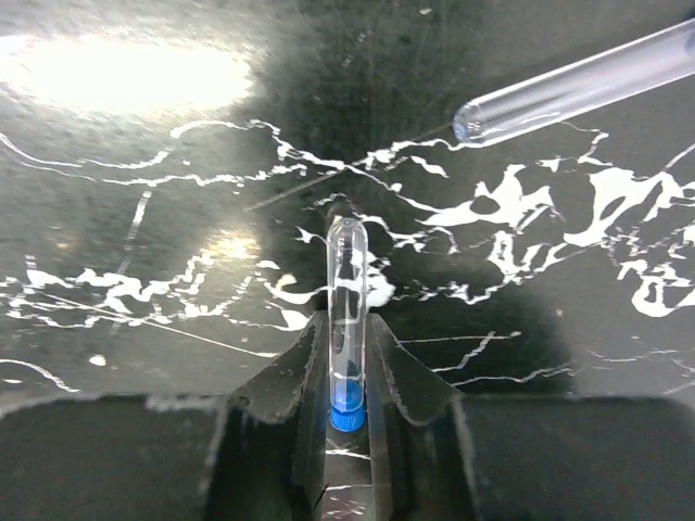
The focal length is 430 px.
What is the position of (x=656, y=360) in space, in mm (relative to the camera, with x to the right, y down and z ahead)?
(129, 41, 178)

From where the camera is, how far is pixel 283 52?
105 millimetres

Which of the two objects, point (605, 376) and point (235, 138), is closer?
point (235, 138)

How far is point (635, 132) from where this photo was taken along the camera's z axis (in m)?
0.124

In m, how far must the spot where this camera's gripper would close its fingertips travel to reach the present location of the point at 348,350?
0.011

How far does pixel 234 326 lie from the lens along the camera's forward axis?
0.150 metres

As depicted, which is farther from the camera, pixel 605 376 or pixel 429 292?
pixel 605 376

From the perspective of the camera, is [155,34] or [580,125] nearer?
[155,34]

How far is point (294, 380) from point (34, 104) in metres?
0.097

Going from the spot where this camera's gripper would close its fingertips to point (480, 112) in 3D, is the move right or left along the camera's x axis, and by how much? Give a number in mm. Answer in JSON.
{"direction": "right", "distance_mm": 36}

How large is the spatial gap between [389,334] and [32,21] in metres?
0.115

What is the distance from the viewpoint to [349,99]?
113 mm

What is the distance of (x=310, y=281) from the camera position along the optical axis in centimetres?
14.3

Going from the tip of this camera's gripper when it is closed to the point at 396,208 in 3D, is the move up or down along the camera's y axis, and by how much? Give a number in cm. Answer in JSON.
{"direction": "up", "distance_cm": 3.7}

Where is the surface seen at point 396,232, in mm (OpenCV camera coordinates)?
(14, -10, 135)

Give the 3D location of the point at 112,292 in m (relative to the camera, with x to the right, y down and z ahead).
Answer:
(-0.079, 0.009, 0.139)

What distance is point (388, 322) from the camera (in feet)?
0.509

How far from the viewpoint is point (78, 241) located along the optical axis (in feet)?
0.421

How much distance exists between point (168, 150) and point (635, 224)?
0.148 m

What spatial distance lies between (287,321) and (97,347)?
6.9 cm

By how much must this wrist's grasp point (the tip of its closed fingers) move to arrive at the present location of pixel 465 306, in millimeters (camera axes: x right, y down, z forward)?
(43, -4, 5)

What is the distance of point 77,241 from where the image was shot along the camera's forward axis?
12.8cm

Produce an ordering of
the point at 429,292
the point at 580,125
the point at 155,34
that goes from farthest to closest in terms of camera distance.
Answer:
the point at 429,292, the point at 580,125, the point at 155,34

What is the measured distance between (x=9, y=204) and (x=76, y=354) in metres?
0.059

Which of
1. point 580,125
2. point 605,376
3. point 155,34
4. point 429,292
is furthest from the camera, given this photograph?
point 605,376

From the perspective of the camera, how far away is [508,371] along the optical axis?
0.174m

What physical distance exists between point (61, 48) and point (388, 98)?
0.081m
